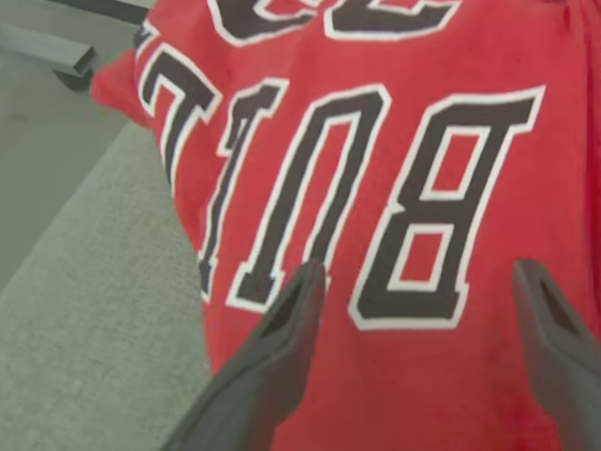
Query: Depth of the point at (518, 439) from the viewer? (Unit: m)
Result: Approximately 0.090 m.
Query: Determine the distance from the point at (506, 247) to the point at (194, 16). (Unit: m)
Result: About 0.124 m apart.
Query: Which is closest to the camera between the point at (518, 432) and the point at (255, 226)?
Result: The point at (518, 432) is nearer the lens.
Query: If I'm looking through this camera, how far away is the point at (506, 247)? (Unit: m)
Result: About 0.101 m from the camera.
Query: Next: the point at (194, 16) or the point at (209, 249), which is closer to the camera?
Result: Looks like the point at (209, 249).
